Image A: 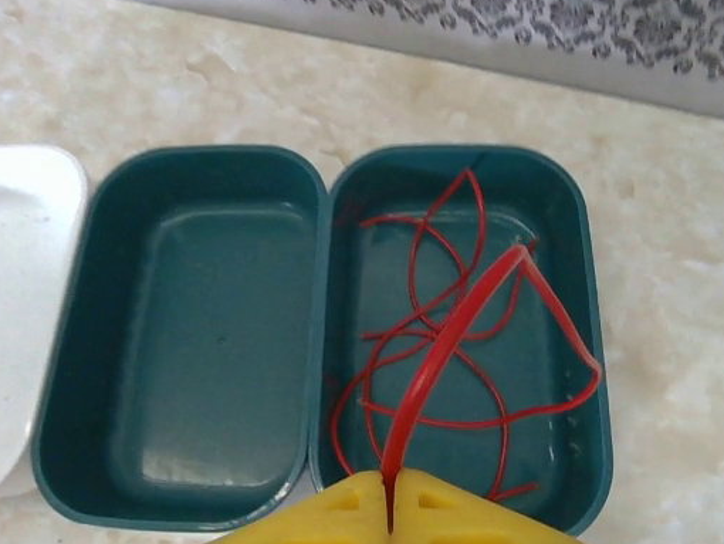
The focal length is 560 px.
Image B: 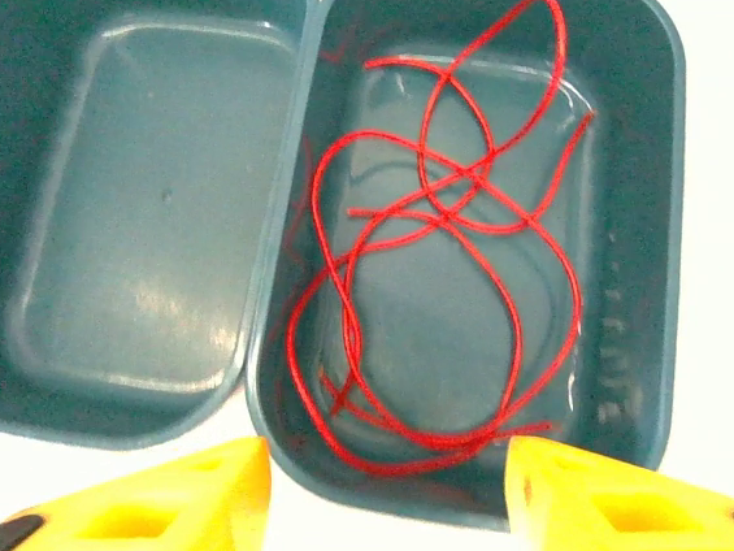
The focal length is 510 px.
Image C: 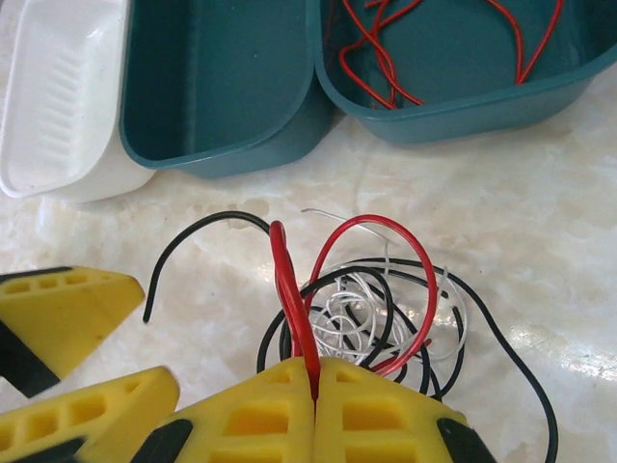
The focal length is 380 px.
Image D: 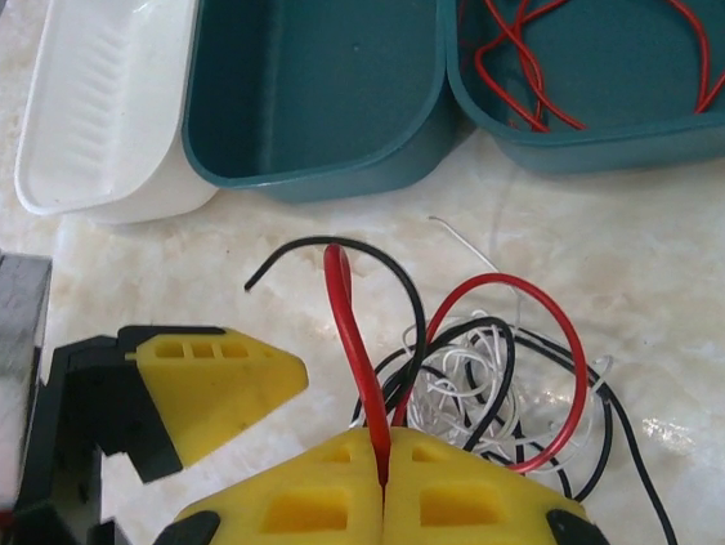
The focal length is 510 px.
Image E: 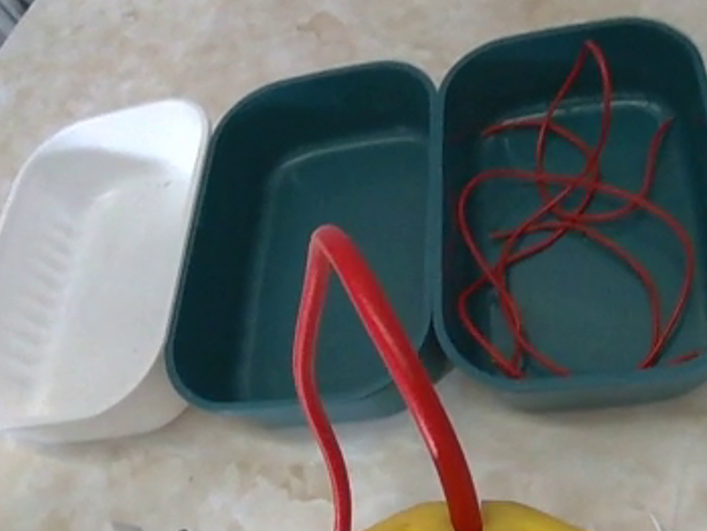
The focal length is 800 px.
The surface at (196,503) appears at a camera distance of 19.7 inches.
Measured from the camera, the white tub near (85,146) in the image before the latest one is 16.3 inches away.
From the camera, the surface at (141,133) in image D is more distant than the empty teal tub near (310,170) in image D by 6.4 inches.
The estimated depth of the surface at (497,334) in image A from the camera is 15.0 inches.
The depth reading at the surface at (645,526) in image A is 13.0 inches.
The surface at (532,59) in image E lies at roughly 20.2 inches from the camera.
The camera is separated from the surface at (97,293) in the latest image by 24.3 inches.
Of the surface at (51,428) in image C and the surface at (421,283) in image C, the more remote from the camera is the surface at (421,283) in image C.
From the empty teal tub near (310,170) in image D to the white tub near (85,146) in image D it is 10.2 inches.
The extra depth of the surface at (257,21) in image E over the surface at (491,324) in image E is 9.7 inches.
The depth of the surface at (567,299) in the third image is 8.3 inches.
